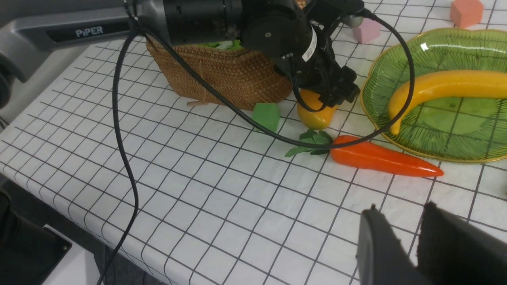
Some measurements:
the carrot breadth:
3.2 centimeters.
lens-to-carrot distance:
48.2 centimeters.
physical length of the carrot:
13.9 centimeters.
